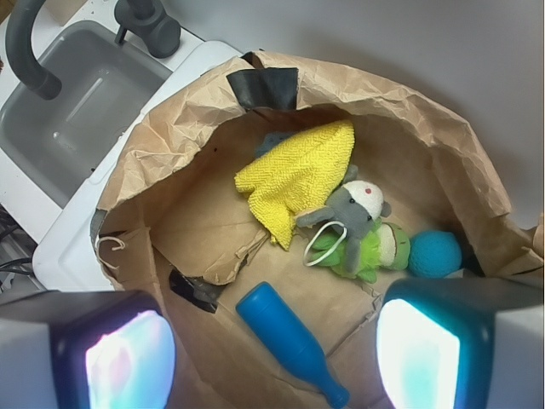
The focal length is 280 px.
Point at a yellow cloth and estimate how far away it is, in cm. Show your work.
Location: (298, 175)
Edges: (254, 216), (354, 147)
Size in pixels = sqrt((354 - 254)^2 + (216 - 147)^2) = 121 px
Real size: about 8.7 cm
Distance = focal length * real size / size in pixels = 280 * 8.7 / 121 = 20.1 cm
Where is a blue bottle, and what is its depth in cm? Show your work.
Location: (286, 336)
Edges: (280, 363), (312, 336)
Size in pixels = sqrt((312 - 280)^2 + (363 - 336)^2) = 42 px
Real size: about 3.1 cm
Distance = focal length * real size / size in pixels = 280 * 3.1 / 42 = 20.7 cm
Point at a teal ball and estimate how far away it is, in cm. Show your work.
Location: (434, 253)
Edges: (410, 252), (461, 255)
Size in pixels = sqrt((461 - 410)^2 + (255 - 252)^2) = 51 px
Real size: about 3.7 cm
Distance = focal length * real size / size in pixels = 280 * 3.7 / 51 = 20.3 cm
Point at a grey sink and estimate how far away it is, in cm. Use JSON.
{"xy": [82, 112], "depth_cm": 37.2}
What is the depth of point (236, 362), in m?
0.21
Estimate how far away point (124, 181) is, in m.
0.14
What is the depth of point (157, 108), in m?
0.17
